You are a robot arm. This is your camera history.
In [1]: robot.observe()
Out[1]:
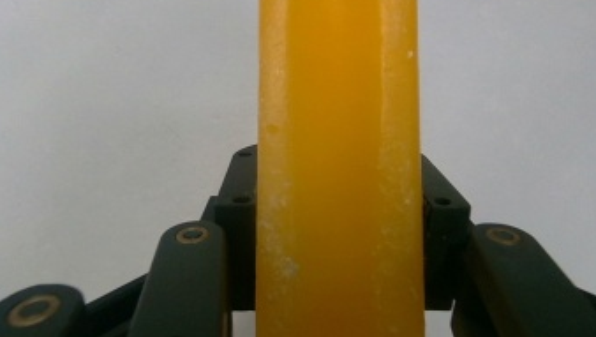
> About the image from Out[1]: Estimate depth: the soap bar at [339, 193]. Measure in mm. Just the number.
75
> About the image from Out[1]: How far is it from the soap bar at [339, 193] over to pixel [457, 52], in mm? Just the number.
157
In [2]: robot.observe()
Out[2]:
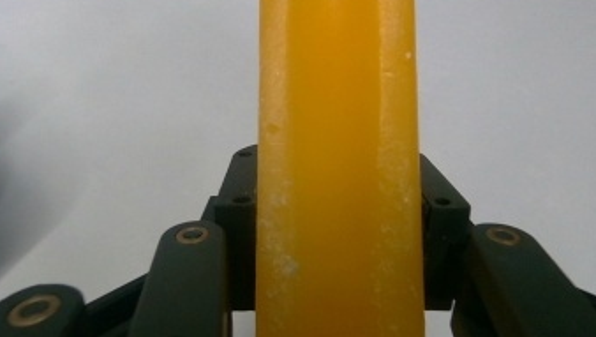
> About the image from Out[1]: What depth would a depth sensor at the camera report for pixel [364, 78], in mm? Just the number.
77
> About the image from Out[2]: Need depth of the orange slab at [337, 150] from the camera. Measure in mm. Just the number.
75
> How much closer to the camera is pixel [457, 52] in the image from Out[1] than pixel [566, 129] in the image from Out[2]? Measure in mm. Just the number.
34
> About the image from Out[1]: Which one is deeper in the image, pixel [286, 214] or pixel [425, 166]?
pixel [425, 166]
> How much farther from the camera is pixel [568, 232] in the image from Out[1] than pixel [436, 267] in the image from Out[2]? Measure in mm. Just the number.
101
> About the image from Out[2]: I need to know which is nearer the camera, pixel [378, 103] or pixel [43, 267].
pixel [378, 103]
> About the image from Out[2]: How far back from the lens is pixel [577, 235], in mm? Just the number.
215
